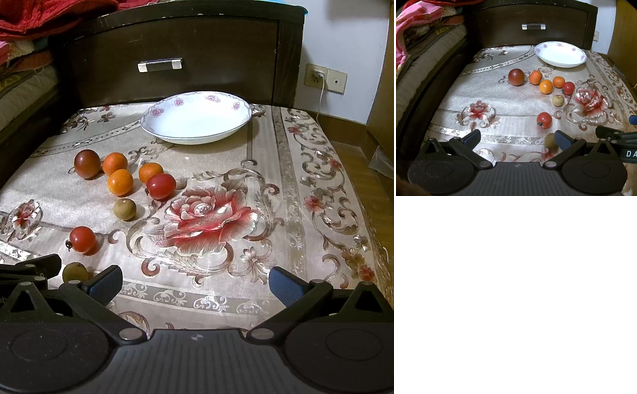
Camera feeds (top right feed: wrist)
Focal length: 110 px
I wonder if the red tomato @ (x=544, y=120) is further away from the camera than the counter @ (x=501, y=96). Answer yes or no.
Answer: No.
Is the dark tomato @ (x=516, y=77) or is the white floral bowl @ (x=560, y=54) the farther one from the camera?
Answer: The white floral bowl, by depth.
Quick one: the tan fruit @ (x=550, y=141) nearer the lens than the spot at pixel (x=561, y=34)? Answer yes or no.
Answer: Yes.
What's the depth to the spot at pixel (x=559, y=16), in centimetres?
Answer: Somewhere near 30.3 centimetres.
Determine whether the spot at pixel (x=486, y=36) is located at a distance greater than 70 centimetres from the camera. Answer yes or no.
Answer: No.
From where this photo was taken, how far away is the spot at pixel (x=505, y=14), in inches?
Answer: Estimated at 12.6 inches.
